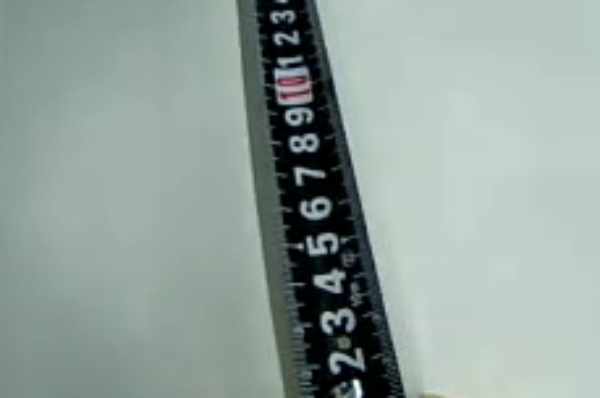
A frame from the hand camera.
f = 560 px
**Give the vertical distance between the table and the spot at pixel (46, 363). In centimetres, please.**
0.0

